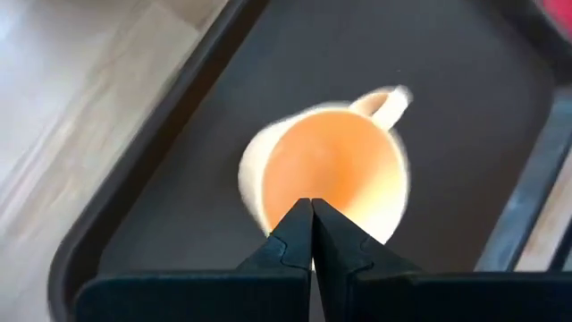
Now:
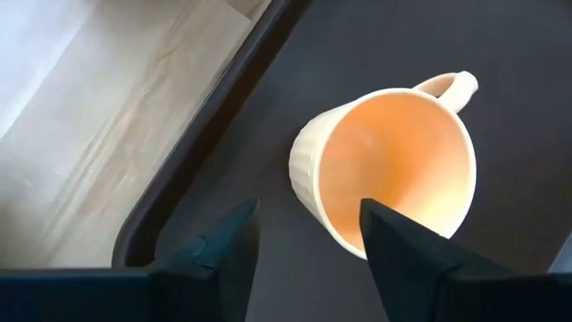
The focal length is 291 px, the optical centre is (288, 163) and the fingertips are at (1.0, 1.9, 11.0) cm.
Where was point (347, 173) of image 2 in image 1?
[297, 182]
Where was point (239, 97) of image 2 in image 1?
[188, 108]
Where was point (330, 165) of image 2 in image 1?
[280, 175]
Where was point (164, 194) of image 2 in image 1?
[108, 210]
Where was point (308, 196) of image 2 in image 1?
[254, 208]
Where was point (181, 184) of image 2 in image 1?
[127, 199]
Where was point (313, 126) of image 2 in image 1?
[257, 141]
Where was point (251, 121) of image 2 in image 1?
[201, 132]
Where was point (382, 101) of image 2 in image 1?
[321, 119]
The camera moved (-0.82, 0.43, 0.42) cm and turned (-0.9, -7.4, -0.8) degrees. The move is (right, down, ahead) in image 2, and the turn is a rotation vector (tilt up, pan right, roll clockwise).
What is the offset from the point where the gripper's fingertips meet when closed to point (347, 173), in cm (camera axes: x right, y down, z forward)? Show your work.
Same point in image 1: (297, 182)
Lens distortion: small
Without the rotation = (297, 182) rotated by (0.9, 7.4, 0.8) degrees = (335, 178)
Parallax in x = 335 − 347 = -12 px
Pixels from centre = 335 − 288 = 47 px
Depth = (focal length × move right − pixels from centre × move ahead) ÷ parallax = (291 × (-0.82) − 47 × 0.42) ÷ (-12) = (-238.62 − 19.74) ÷ (-12) = -258.36 ÷ (-12) = 21.5 cm
Right of the camera = (x − centre x) × depth ÷ focal length = (347 − 288) × 21.5 ÷ 291 = 4.4 cm
Down from the camera = (y − centre y) × depth ÷ focal length = (173 − 163) × 21.5 ÷ 291 = 0.7 cm
From the fingertips = (right, down, depth) − fingertips = (4.4, 0.7, 21.5) − (1.0, 1.9, 11.0) = (3.4, -1.2, 10.5) cm
Would the fingertips close on that exact spot? no
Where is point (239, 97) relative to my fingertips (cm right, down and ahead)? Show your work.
Same point in image 1: (188, 108)
Lens distortion: small
Without the rotation = (188, 108) rotated by (0.9, 7.4, 0.8) degrees = (229, 104)
Parallax in x = 229 − 239 = -10 px
Pixels from centre = 229 − 288 = -59 px
Depth = (focal length × move right − pixels from centre × move ahead) ÷ parallax = (291 × (-0.82) − (-59) × 0.42) ÷ (-10) = (-238.62 − (-24.78)) ÷ (-10) = -213.84 ÷ (-10) = 21.4 cm
Right of the camera = (x − centre x) × depth ÷ focal length = (239 − 288) × 21.4 ÷ 291 = -3.6 cm
Down from the camera = (y − centre y) × depth ÷ focal length = (97 − 163) × 21.4 ÷ 291 = -4.9 cm
From the fingertips = (right, down, depth) − fingertips = (-3.6, -4.9, 21.4) − (1.0, 1.9, 11.0) = (-4.6, -6.8, 10.4) cm
Would the fingertips close on that exact spot? no
